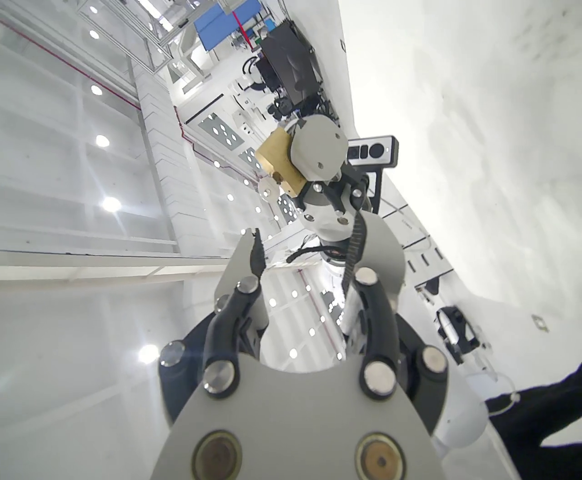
Question: How far into the scene is the lock @ (277, 159), counting from the camera? [feet] Answer in JSON.
Answer: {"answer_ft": 0.5}

Question: Checking: how far is the lock @ (277, 159) from the surface at (304, 46)? [feet] Answer in JSON.
Answer: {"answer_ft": 14.1}

Question: what is distance of the surface at (126, 371) to the camera
[feet] Answer in JSON.
Answer: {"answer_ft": 7.2}

Question: I need the actual distance from the surface at (126, 371) to the surface at (200, 63), not the on-screen one. [feet] Answer in JSON.
Answer: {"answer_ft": 18.1}

Question: Report the depth value at the surface at (329, 218). [feet] Answer in JSON.
Answer: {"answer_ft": 0.7}

